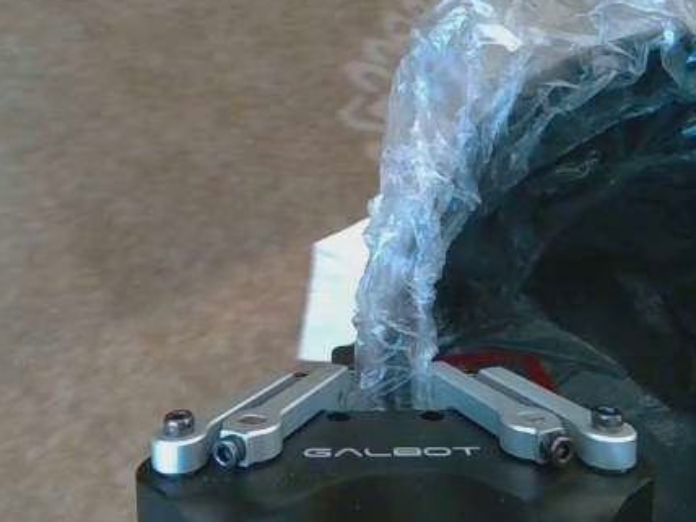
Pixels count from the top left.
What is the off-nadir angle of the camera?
30 deg.
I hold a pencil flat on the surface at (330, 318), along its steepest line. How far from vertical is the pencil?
90 deg.
